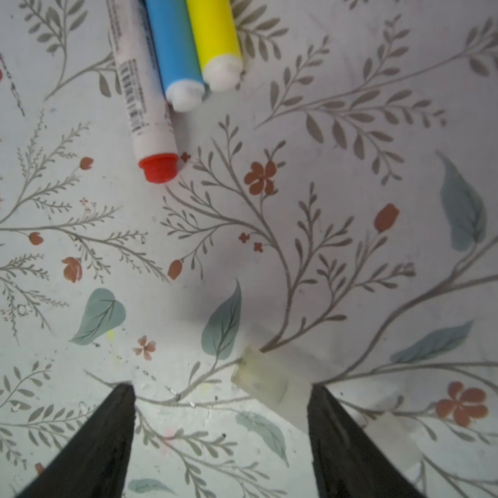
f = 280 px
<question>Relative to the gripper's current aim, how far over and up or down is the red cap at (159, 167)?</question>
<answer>left 22 mm, up 64 mm</answer>
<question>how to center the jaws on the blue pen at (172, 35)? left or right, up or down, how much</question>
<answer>left 16 mm, up 105 mm</answer>
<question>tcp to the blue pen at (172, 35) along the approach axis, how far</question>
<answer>~60 mm</answer>
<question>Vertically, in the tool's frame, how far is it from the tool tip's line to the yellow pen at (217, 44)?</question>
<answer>up 102 mm</answer>
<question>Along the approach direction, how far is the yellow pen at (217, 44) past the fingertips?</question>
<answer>~54 mm</answer>
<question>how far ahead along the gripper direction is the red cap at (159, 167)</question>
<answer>~45 mm</answer>
